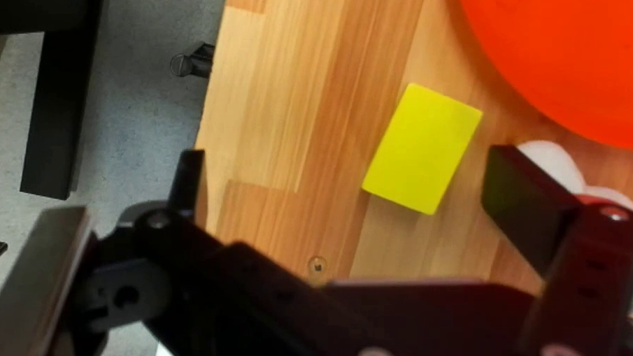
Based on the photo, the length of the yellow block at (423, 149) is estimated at 41 millimeters.
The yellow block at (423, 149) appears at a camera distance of 175 millimeters.
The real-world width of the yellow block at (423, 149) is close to 28 millimeters.
